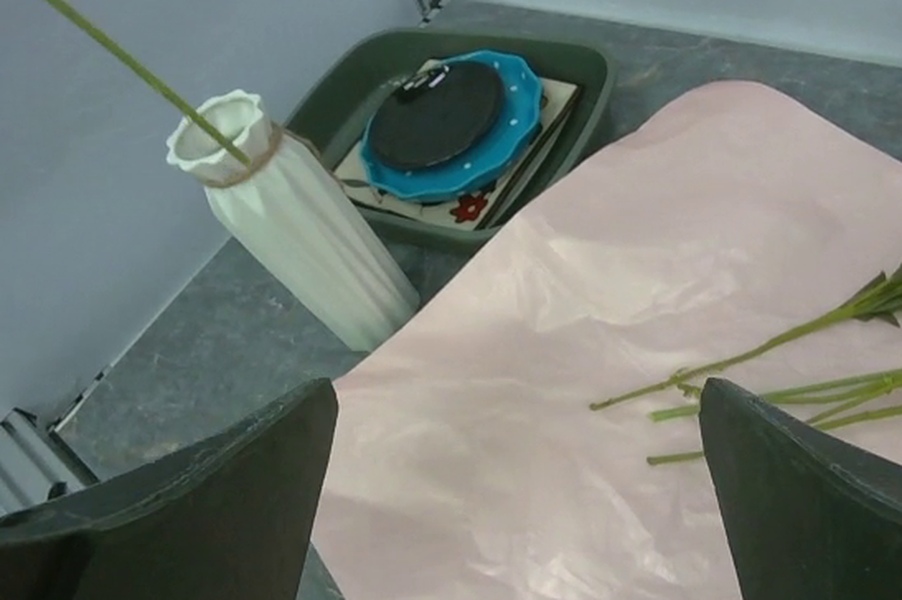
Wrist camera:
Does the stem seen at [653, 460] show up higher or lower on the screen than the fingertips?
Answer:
lower
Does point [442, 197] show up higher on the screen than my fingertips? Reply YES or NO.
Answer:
YES
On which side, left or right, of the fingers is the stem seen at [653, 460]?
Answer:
right
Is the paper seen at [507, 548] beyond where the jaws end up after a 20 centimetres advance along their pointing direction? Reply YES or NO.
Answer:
NO
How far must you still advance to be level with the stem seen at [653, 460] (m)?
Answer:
roughly 0.132 metres
